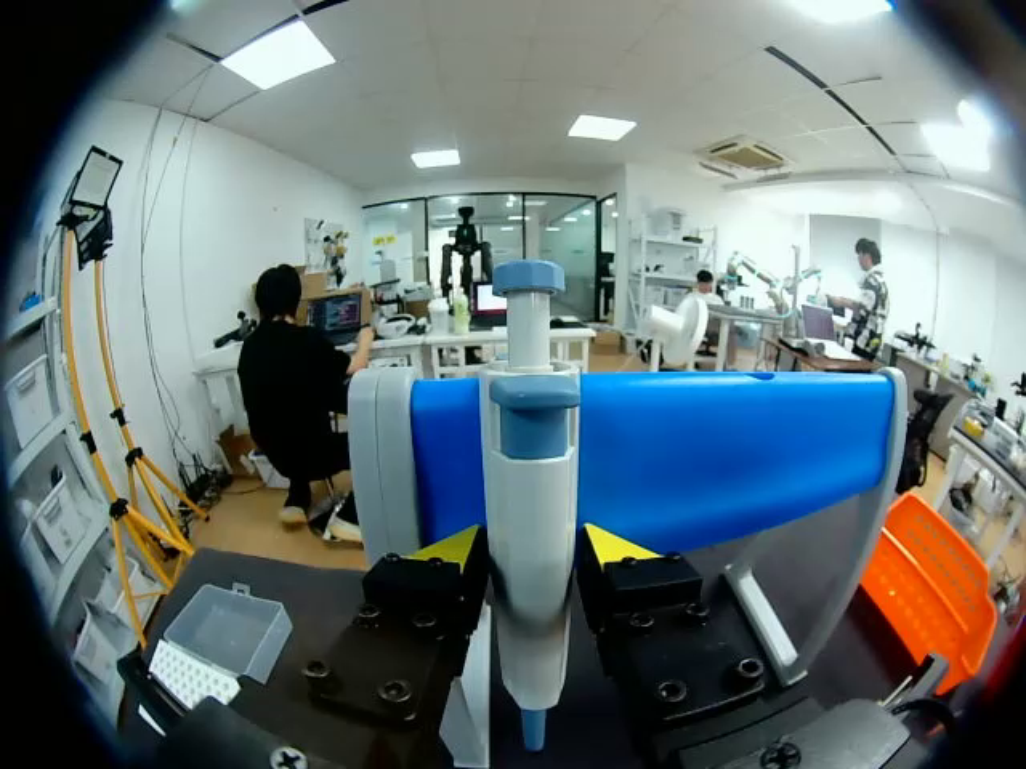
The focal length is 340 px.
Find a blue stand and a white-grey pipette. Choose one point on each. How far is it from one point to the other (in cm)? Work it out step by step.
Blue stand: pixel (704, 457), depth ~ 10.9 cm
White-grey pipette: pixel (531, 483), depth ~ 7.6 cm
Offset across the image ~ 6.2 cm
Depth offset = 10.9 - 7.6 = 3.3 cm
Distance = sqrt(offset across the image**2 + depth offset**2) = sqrt(6.2**2 + 3.3**2) = 7.0 cm
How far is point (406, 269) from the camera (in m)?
5.094
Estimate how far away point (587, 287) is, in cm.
559.0
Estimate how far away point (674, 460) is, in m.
0.108
